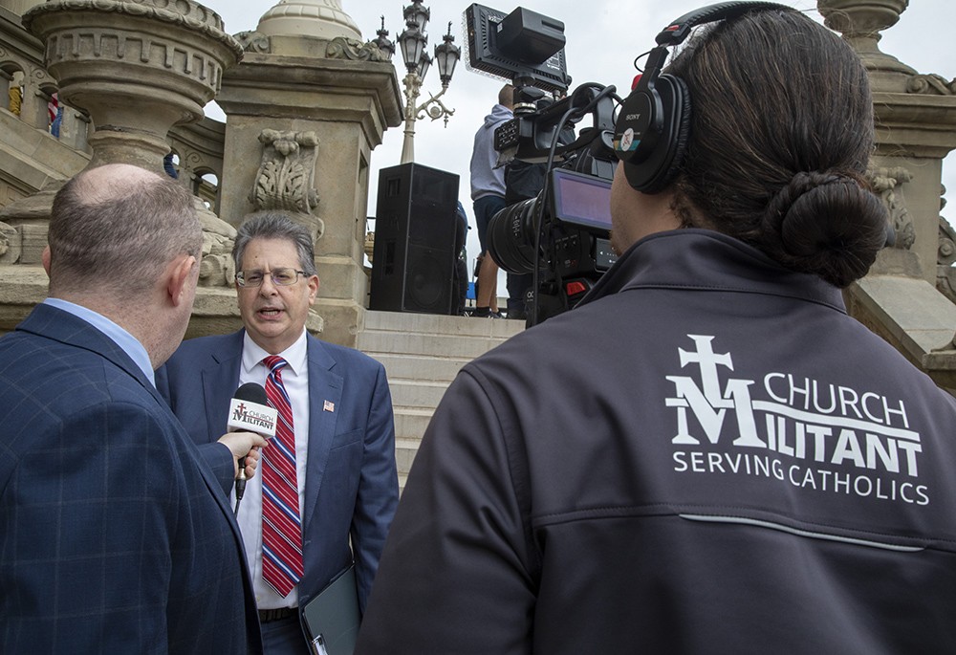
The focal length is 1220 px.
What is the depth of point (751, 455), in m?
1.142
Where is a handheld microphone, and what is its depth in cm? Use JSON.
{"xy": [249, 422], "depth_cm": 183.0}
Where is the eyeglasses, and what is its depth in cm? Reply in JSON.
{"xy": [273, 273], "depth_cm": 223.5}
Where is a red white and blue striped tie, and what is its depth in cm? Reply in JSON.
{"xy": [279, 492], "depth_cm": 201.6}
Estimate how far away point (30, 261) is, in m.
2.767
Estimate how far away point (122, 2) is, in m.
2.852
